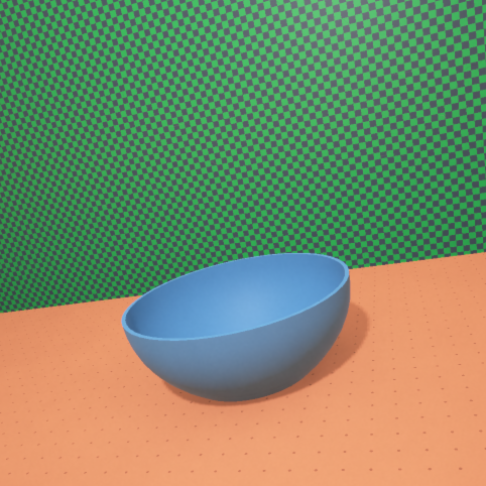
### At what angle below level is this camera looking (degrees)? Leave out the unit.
12

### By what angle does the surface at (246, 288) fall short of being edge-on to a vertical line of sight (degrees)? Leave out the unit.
21

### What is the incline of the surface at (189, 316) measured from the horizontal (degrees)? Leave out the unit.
63

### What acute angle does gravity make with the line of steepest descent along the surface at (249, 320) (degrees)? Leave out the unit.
42

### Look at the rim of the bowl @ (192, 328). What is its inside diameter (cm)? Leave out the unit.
11.7

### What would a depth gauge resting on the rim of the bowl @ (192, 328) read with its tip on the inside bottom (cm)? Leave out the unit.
4.4

